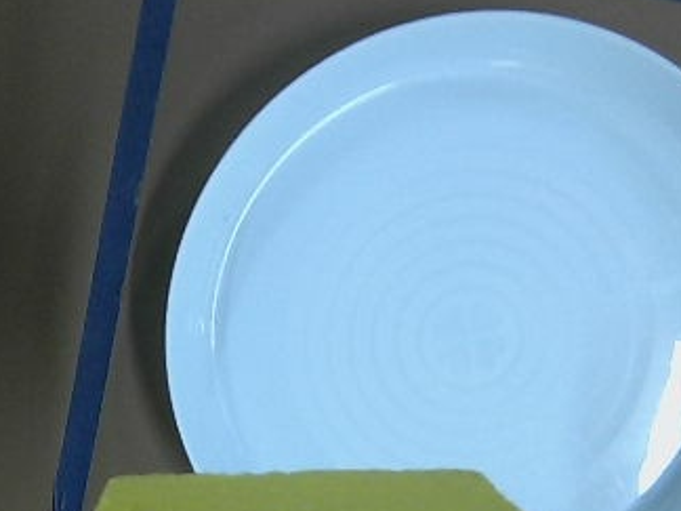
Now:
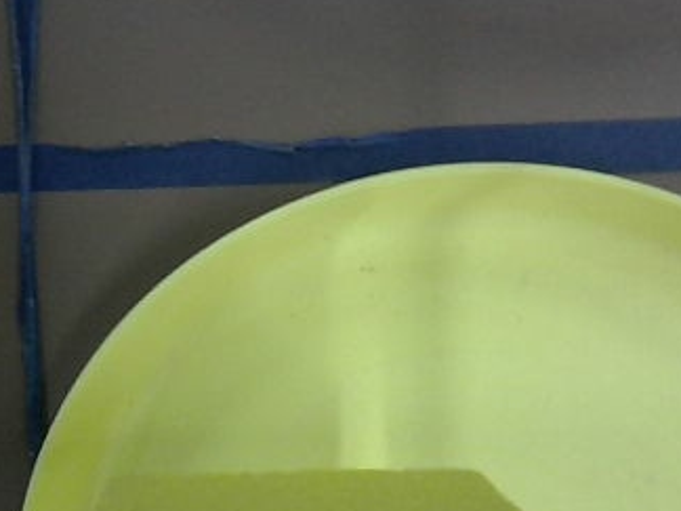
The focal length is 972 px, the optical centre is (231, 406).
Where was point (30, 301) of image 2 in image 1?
out of view
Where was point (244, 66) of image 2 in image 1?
out of view
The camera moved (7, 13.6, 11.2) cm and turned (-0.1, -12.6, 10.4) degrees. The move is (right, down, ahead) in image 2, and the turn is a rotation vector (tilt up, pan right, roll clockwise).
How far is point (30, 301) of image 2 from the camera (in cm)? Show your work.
Same point in image 1: out of view, so can't triangulate
Depth ≈ 22.2 cm
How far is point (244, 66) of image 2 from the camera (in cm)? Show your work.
Same point in image 1: out of view, so can't triangulate
Depth ≈ 20.5 cm
